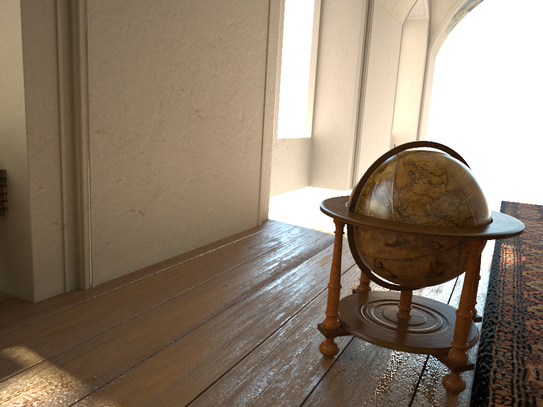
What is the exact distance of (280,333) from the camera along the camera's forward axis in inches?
134

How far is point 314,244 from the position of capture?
5.94 metres

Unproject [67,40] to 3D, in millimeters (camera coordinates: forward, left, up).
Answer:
(3630, 1578, 1331)

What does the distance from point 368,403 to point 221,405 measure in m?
0.82

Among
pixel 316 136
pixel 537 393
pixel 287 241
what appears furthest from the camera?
pixel 316 136

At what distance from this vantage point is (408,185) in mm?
2743

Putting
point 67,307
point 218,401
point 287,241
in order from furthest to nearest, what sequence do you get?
1. point 287,241
2. point 67,307
3. point 218,401

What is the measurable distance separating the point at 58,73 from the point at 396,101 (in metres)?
15.5

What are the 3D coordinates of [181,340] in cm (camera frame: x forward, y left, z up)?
(322, 62, -88)

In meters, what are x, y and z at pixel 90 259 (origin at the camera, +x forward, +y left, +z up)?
(4.03, 1.55, -0.40)

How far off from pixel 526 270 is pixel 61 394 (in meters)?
4.83

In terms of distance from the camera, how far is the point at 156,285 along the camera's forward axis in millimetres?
4203

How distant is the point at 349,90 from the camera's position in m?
10.2

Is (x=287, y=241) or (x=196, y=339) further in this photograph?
(x=287, y=241)

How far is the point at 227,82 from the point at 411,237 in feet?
11.7

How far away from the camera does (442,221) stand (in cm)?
267

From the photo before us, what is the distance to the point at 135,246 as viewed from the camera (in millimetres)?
4515

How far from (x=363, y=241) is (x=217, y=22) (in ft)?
11.2

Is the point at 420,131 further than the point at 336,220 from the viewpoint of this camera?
Yes

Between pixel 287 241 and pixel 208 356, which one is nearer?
pixel 208 356

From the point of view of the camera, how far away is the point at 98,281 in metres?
4.15

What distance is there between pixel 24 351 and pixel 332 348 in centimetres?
196

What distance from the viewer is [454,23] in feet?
57.6
